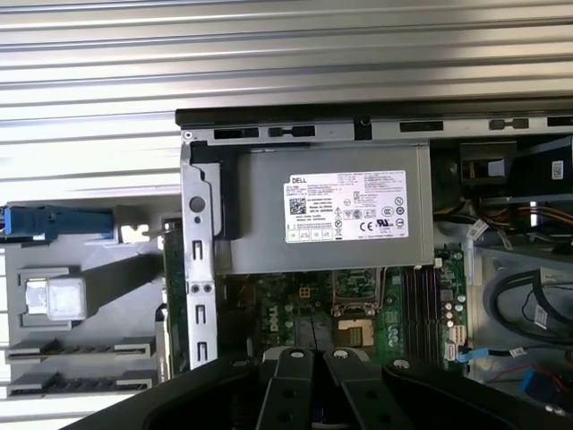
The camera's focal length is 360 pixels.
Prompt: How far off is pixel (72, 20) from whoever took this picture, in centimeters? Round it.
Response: 37 centimeters.

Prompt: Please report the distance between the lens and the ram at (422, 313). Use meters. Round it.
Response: 0.36 meters.

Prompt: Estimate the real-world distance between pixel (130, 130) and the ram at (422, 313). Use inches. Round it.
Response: 14 inches.

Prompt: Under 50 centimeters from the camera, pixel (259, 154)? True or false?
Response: True.

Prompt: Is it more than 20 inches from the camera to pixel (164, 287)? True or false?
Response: False.

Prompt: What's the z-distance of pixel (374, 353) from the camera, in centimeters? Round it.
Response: 37 centimeters.

